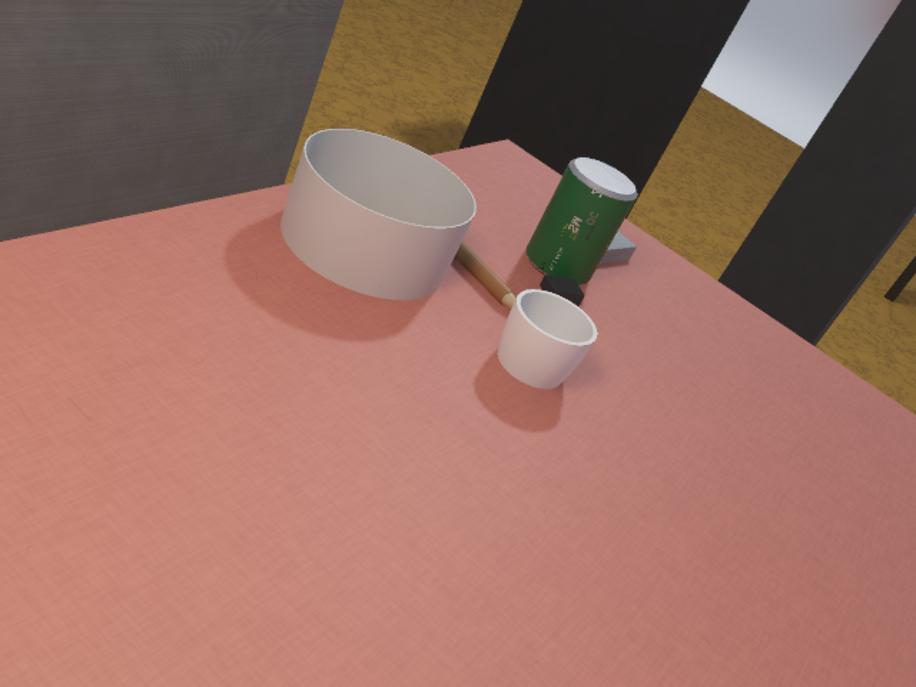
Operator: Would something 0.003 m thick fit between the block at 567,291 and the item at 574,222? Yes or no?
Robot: Yes.
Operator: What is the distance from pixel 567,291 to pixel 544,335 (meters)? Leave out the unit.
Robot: 0.171
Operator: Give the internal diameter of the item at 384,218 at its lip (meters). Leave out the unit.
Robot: 0.154
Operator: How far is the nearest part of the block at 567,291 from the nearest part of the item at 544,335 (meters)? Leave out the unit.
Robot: 0.087
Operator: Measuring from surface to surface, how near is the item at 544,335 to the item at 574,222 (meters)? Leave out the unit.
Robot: 0.128
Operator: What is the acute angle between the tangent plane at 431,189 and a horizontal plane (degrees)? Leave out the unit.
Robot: 89
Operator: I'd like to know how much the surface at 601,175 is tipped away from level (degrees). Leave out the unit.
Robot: 0
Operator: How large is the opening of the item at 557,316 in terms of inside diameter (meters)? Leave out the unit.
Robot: 0.066
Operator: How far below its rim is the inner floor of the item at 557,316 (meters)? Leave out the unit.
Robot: 0.051
